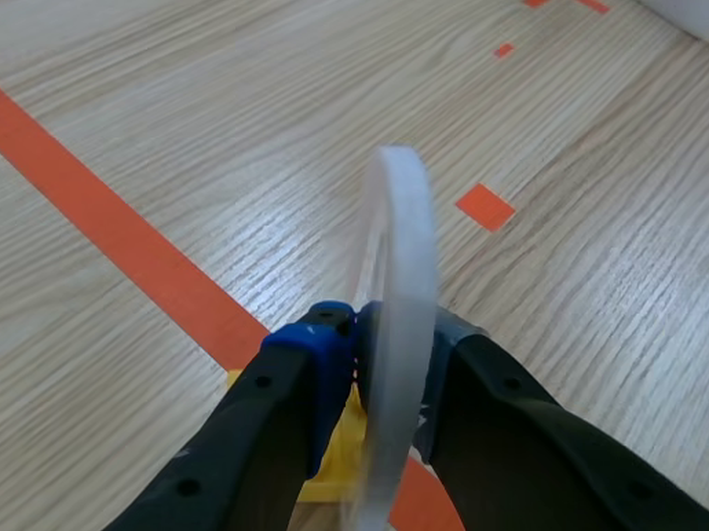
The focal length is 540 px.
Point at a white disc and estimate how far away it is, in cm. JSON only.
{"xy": [398, 264], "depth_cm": 10.6}
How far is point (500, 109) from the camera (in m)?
0.265
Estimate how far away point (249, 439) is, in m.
0.092
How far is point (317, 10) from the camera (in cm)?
29.3
